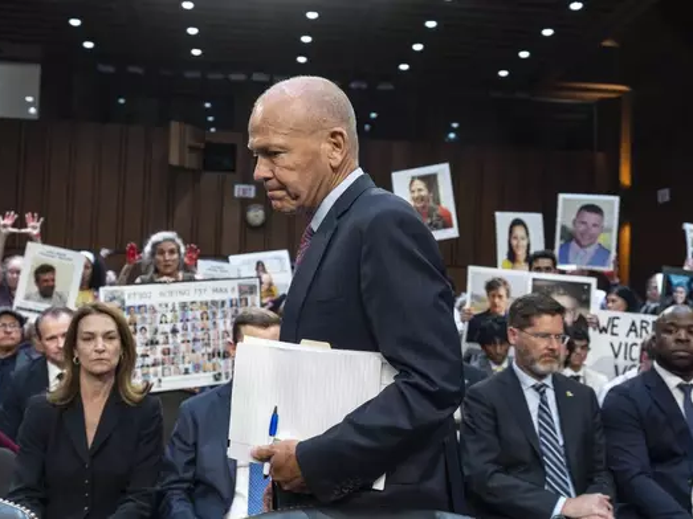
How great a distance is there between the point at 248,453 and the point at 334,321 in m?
0.24

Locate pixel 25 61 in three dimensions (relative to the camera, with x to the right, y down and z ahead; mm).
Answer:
(-4249, -2625, 12075)

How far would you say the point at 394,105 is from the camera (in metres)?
13.0

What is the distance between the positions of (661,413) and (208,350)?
2074 mm

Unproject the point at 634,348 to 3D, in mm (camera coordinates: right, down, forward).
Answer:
(1614, 502, 5118)

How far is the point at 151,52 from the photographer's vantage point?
38.6 ft

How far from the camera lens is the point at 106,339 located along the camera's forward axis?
3.26 m

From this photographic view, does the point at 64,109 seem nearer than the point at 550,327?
No

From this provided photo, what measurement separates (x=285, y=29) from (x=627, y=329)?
6.76 metres

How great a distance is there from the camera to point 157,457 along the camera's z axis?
3212mm

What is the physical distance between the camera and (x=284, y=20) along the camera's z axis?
10335 millimetres

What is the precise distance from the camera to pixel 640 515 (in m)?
3.45

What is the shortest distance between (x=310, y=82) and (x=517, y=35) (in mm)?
9722

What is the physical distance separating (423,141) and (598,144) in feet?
8.51

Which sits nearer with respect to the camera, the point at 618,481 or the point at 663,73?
the point at 618,481

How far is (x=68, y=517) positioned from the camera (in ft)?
9.97

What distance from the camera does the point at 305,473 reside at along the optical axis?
128cm

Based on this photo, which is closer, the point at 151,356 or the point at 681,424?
the point at 681,424

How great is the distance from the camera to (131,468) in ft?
10.3

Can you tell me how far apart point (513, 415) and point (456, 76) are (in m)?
9.61

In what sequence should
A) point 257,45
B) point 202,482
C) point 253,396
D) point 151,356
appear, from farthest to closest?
point 257,45 > point 151,356 > point 202,482 > point 253,396

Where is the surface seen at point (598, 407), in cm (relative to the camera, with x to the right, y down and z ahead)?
(98, 58, 355)

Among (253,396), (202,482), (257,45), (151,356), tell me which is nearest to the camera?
(253,396)
